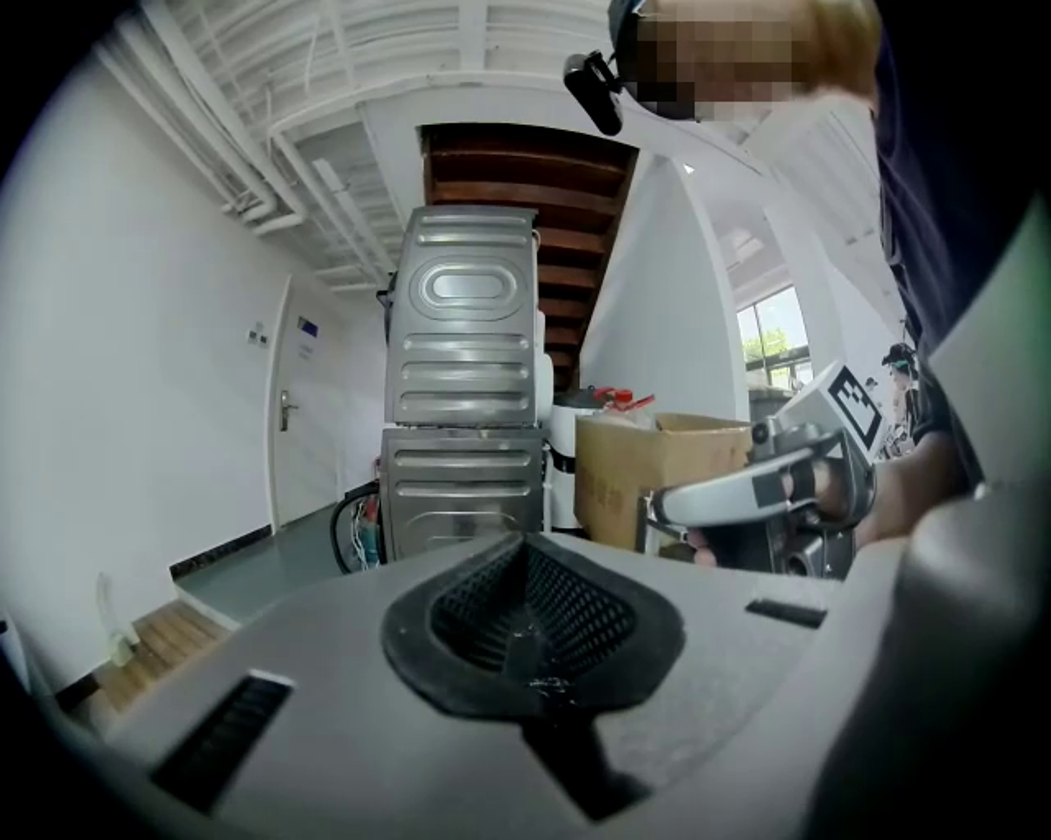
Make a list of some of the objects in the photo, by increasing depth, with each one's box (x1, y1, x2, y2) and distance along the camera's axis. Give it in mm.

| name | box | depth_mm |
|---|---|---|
| cardboard box | [575, 413, 752, 550] | 704 |
| gray metal appliance | [381, 207, 545, 559] | 735 |
| white cylindrical tank | [547, 389, 604, 530] | 1391 |
| white door | [268, 277, 347, 527] | 1856 |

